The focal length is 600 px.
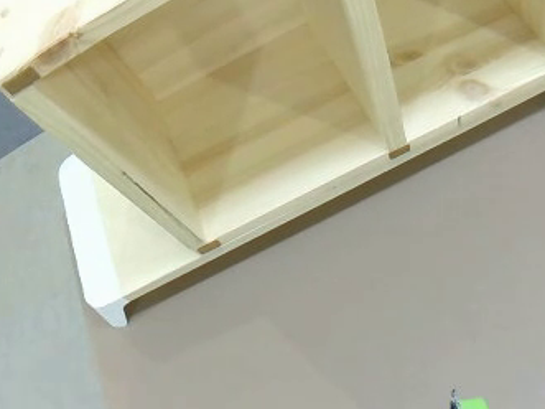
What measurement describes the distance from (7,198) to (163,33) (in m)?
1.554

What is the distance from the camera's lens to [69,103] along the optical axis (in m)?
0.355

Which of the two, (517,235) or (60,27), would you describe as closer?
(60,27)

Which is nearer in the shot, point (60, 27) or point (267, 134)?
point (60, 27)

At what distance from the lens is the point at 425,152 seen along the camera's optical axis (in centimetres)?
57.6

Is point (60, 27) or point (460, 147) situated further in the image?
point (460, 147)

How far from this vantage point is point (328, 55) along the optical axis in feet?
1.912

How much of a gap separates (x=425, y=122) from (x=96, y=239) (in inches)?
13.29

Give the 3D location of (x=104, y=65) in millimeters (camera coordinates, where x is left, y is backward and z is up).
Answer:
(141, -486, 120)

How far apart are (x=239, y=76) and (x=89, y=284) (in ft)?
0.839

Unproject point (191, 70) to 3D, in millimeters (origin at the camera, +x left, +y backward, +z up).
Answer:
(80, -594, 137)

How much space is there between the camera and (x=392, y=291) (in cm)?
53.0

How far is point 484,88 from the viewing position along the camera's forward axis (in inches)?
20.03

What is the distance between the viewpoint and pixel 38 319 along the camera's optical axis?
1643 mm

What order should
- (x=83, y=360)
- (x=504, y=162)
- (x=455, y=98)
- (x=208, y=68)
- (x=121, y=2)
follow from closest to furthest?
(x=121, y=2) → (x=455, y=98) → (x=504, y=162) → (x=208, y=68) → (x=83, y=360)

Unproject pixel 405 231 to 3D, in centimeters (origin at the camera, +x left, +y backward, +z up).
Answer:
(-12.5, -54.9, -2.4)

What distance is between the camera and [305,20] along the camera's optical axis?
599 millimetres

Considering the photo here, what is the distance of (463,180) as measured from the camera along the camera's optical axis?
21.78 inches

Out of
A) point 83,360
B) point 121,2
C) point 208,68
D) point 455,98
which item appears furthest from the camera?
point 83,360

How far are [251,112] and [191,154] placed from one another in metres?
0.070

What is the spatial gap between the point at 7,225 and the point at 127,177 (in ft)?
5.286

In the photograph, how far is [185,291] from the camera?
59.0cm

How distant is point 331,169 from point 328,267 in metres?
0.097
